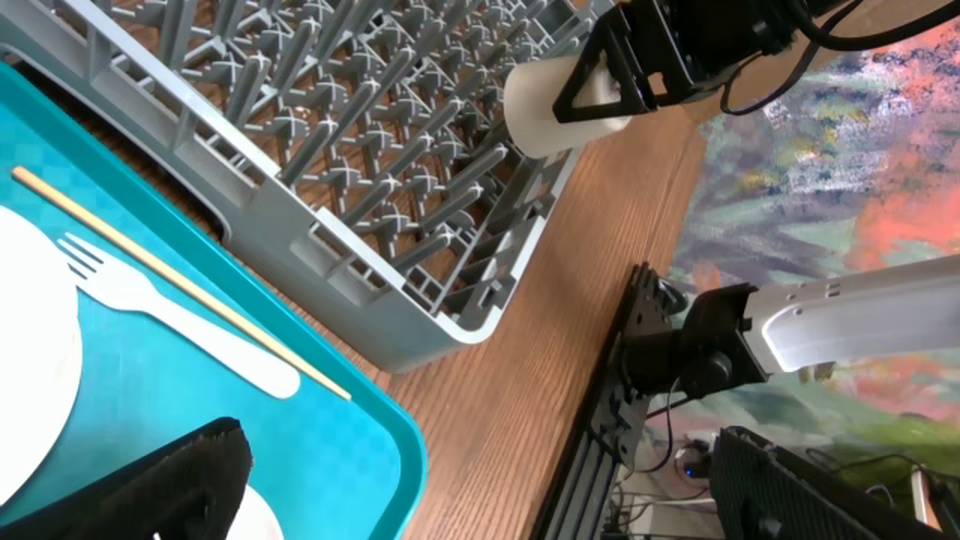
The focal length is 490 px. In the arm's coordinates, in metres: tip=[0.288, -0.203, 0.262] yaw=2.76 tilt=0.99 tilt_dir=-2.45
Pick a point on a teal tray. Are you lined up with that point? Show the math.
Teal tray: at (338, 477)
Going straight down, the gripper lands at: (219, 449)
Error right in the image ≈ 0.078 m
Error up in the image ≈ -0.017 m
Image right, in the arm's axes = (cos(yaw), sin(yaw)) = (cos(2.76), sin(2.76)) = (-0.928, 0.372)
Image up, in the arm's axes = (-sin(yaw), cos(yaw)) = (-0.372, -0.928)
Move = error right × image right + error up × image up = 0.078 × (-0.928, 0.372) + (-0.017) × (-0.372, -0.928) = (-0.066, 0.045) m
Goal = tip + move = (0.288, -0.203) + (-0.066, 0.045) = (0.222, -0.158) m
Length of the move = √((-0.066)² + 0.045²) = 0.080 m
Lined up (within 0.02 m)? 0.080 ≥ 0.02, so no
